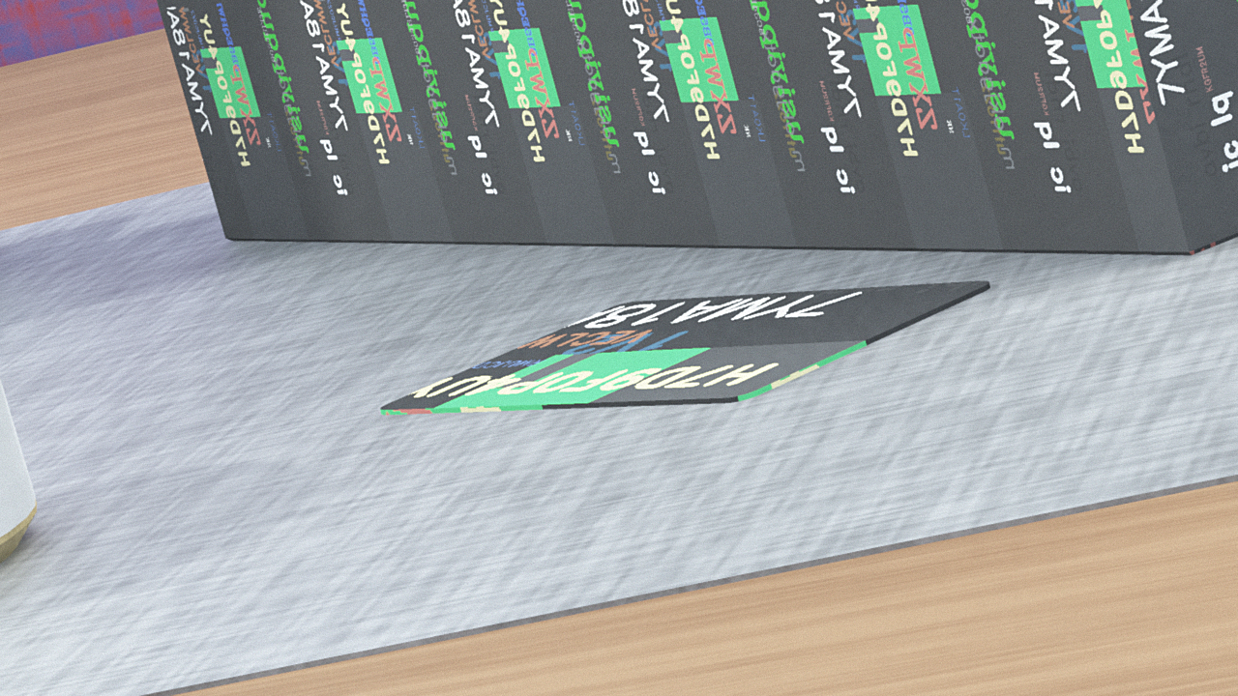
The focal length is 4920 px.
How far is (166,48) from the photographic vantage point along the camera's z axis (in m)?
1.394

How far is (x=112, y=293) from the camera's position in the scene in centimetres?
95.8

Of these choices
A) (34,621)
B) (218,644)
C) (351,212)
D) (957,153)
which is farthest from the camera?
(351,212)

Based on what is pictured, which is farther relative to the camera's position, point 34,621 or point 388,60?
point 388,60

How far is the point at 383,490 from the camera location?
702 millimetres

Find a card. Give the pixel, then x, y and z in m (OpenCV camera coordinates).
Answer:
(686, 350), at (0.010, 0.000, 0.739)

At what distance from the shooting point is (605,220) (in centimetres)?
85.1

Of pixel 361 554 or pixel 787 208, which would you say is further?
pixel 787 208

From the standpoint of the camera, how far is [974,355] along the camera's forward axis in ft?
2.243

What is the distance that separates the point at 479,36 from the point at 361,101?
0.173ft

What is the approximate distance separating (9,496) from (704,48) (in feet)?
0.491

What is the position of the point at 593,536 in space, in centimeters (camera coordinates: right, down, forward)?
(-0.3, 2.4, 63.7)

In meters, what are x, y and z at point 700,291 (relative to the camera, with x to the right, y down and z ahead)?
(0.013, -0.009, 0.789)

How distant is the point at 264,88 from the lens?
94.7 cm

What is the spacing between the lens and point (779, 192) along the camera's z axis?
800 mm

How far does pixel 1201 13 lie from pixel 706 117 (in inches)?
4.87

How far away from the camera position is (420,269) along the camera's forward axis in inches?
34.89

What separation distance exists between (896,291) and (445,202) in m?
0.176
